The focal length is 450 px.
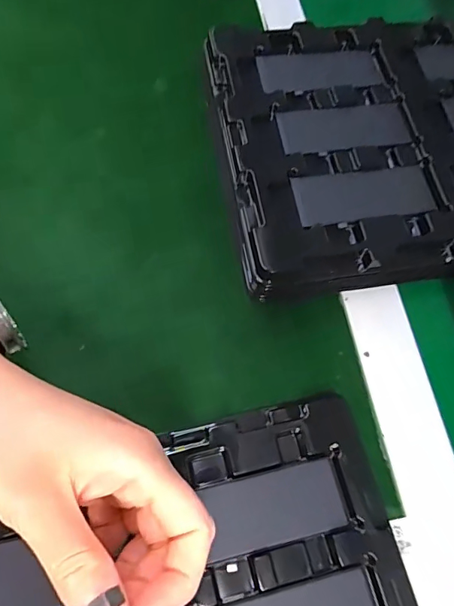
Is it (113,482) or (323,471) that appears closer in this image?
(113,482)

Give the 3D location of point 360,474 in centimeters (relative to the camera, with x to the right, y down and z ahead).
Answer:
(7.9, 10.2, 26.8)

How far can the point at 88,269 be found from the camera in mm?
319

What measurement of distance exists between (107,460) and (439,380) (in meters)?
0.270

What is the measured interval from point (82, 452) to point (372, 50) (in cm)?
35.6

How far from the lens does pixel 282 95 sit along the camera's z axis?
1.087ft

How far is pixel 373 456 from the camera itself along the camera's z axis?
27.3cm

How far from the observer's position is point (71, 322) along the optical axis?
0.300 metres

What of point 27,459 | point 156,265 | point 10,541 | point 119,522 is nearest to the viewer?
point 27,459

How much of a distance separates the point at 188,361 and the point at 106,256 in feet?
0.328

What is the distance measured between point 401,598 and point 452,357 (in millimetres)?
173

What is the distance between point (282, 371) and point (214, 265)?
0.290 feet

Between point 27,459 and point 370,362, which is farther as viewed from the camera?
point 370,362

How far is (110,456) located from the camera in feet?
0.590

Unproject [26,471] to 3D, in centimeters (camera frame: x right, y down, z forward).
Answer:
(-7.7, 6.5, 17.3)

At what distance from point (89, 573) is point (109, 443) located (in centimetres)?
4.5

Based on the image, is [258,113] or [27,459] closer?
[27,459]

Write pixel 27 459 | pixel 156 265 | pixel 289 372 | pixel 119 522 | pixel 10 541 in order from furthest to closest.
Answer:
pixel 156 265 > pixel 289 372 > pixel 10 541 > pixel 119 522 > pixel 27 459

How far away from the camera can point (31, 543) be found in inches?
6.49

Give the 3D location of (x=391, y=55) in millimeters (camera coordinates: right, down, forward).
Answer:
(128, -193, 350)

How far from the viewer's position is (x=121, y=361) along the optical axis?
0.291 m

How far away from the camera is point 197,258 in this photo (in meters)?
0.324

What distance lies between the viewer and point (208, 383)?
11.23 inches
